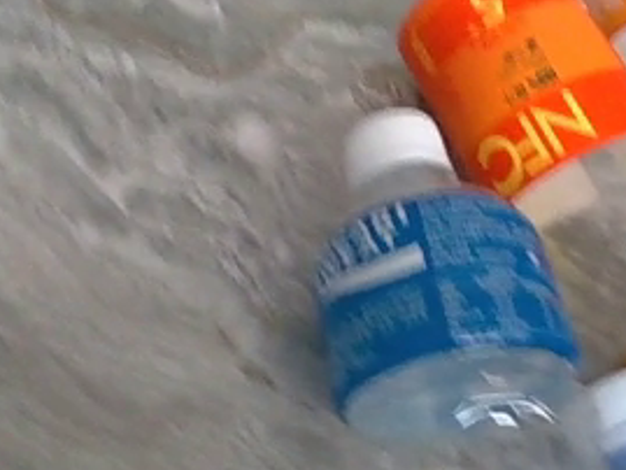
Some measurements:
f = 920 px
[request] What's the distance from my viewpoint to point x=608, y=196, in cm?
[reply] 29.5 centimeters
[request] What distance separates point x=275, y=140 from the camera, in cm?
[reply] 32.4 centimeters
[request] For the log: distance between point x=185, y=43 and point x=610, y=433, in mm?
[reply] 197 millimeters
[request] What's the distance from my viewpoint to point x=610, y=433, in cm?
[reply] 24.7 centimeters
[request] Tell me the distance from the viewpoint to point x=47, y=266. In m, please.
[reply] 0.269 meters
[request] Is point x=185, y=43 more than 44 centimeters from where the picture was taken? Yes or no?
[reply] no
